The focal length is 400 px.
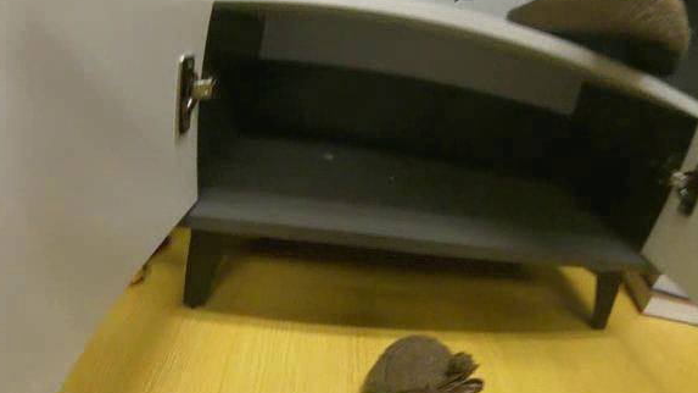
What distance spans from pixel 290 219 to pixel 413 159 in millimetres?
271

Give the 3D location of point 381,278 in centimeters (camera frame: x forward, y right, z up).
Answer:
(44.4, 3.8, -10.9)

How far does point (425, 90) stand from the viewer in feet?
1.771

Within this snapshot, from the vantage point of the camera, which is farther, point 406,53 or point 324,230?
point 406,53

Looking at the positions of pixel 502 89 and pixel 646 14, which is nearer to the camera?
pixel 646 14

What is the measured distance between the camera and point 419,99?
0.546 meters

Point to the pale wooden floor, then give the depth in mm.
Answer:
(269, 355), 311 mm

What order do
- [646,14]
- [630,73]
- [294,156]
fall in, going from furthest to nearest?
[294,156] > [630,73] > [646,14]

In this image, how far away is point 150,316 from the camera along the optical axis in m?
0.333

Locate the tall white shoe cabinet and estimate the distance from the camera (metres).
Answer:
[415,209], 0.361 metres

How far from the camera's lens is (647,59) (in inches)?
8.02

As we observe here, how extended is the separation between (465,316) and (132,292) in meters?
0.367

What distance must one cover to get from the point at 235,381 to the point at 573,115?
1.981 ft

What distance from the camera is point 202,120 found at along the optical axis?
307mm

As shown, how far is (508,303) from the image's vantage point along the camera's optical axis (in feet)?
1.371

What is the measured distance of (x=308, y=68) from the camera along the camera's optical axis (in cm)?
52.8

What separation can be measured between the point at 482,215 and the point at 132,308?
14.72 inches

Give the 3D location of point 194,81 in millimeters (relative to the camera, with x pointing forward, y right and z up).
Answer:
(250, -111, 94)

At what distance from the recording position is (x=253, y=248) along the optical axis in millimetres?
475
